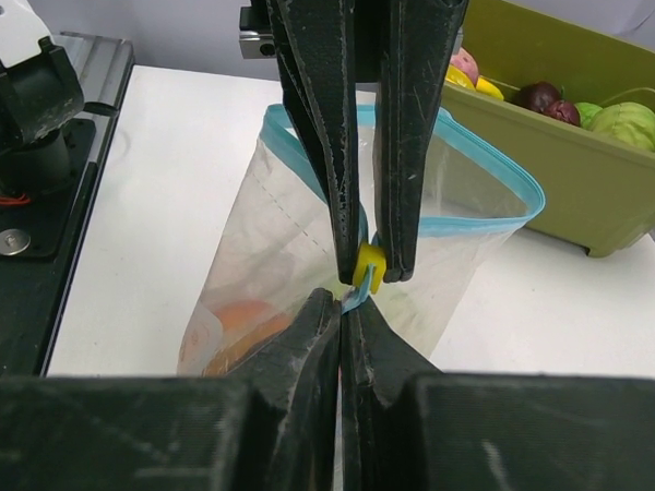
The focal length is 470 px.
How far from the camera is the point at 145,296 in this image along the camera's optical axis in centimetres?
43.4

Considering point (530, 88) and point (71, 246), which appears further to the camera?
point (530, 88)

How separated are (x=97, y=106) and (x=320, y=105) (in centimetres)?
54.6

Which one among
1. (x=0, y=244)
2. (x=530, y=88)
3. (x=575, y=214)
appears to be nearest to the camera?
(x=0, y=244)

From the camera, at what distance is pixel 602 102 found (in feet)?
2.193

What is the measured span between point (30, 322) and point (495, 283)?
0.451 meters

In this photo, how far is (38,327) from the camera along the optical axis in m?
0.396

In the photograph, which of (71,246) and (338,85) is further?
(71,246)

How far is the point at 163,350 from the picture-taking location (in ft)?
1.325

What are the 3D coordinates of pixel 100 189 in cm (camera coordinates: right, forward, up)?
(-23.8, 50.5, 5.9)

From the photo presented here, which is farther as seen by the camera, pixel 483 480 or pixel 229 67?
pixel 229 67

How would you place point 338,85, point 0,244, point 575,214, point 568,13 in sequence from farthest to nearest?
point 568,13
point 575,214
point 0,244
point 338,85

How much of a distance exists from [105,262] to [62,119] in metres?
0.132

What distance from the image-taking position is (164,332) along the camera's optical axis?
415 mm

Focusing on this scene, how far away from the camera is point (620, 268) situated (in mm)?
571

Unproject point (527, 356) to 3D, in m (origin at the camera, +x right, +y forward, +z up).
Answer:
(0.202, 0.465, -0.112)

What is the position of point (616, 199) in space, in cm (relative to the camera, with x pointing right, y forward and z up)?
(31.1, 49.0, 5.0)

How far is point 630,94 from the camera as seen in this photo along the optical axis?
2.110ft

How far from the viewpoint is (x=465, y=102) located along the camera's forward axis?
44.9cm

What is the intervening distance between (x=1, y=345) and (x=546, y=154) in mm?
519

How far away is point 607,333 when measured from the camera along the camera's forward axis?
50.3cm

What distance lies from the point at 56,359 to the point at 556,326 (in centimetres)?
47.7
